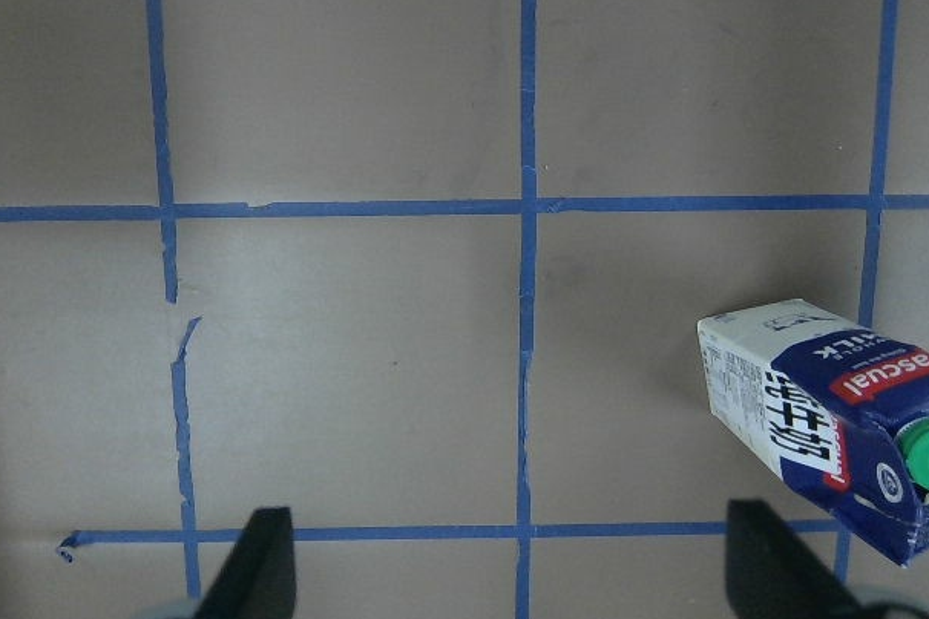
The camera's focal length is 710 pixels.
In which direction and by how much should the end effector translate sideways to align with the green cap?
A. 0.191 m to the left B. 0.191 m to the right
B
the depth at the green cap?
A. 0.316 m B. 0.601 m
A
